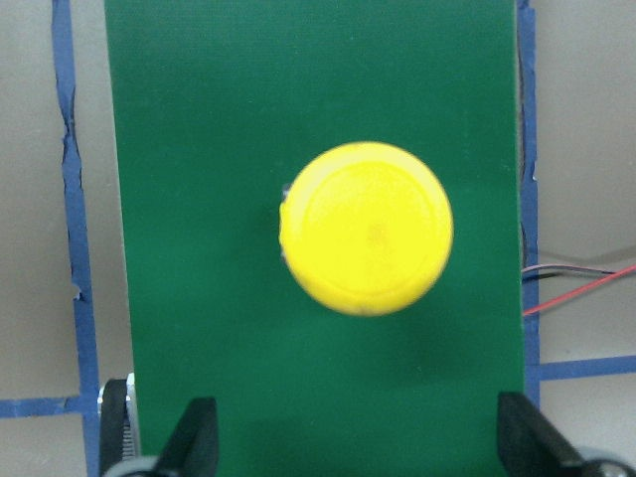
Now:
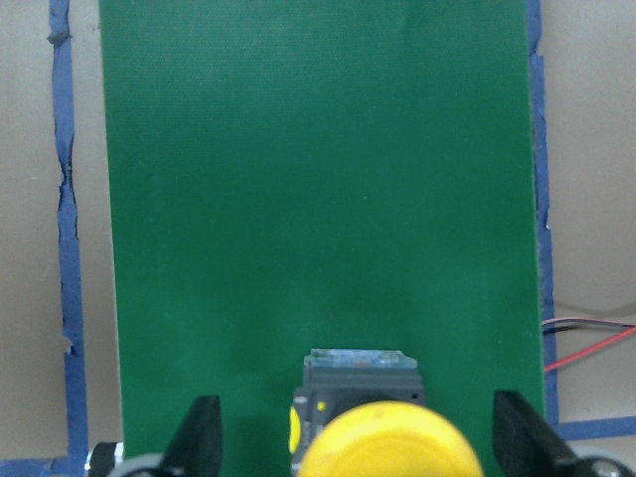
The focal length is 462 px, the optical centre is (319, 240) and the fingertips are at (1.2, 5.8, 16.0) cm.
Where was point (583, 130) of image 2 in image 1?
[572, 84]
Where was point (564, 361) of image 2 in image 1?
[547, 305]
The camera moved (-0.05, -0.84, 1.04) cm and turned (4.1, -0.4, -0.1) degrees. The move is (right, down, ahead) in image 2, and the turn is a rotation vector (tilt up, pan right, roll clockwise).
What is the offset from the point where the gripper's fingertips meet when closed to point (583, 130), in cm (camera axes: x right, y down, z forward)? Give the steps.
In image 1: (572, 84)
Lens distortion: small, but there's too little parallax to triangulate reliably
Depth by eye ≈ 23.6 cm
Right of the camera = (x - centre x) · depth / focal length = (583 - 319) · 23.6 / 462 = 13.5 cm
Down from the camera = (y - centre y) · depth / focal length = (130 - 240) · 23.6 / 462 = -5.6 cm
From the fingertips = (right, down, depth) - fingertips = (13.5, -5.6, 23.6) - (1.2, 5.8, 16.0) = (12.3, -11.4, 7.6) cm
Between the fingers? no
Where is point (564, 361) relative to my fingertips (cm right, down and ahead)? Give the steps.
In image 1: (547, 305)
Lens distortion: small
Without the rotation = (547, 305) rotated by (-4.1, 0.4, 0.1) degrees = (554, 340)
Disparity in y = 340 - 361 = -21 px
Pixels from centre = 340 - 240 = 100 px
Depth = (focal length · move down - pixels from centre · move ahead) / disparity = (462 · (-0.84) - 100 · 1.04) / (-21) = (-388.08 - 104) / (-21) = -492.08 / (-21) = 23.4 cm
Right of the camera = (x - centre x) · depth / focal length = (564 - 319) · 23.4 / 462 = 12.4 cm
Down from the camera = (y - centre y) · depth / focal length = (361 - 240) · 23.4 / 462 = 6.1 cm
From the fingertips = (right, down, depth) - fingertips = (12.4, 6.1, 23.4) - (1.2, 5.8, 16.0) = (11.2, 0.3, 7.4) cm
Between the fingers? no
